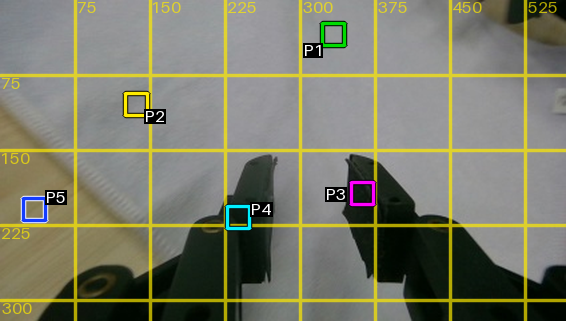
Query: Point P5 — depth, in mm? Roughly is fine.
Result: 124
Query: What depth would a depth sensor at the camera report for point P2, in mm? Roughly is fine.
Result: 160
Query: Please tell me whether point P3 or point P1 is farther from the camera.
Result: point P1
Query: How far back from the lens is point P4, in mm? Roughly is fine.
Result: 75
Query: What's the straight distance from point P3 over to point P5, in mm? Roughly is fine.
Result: 137
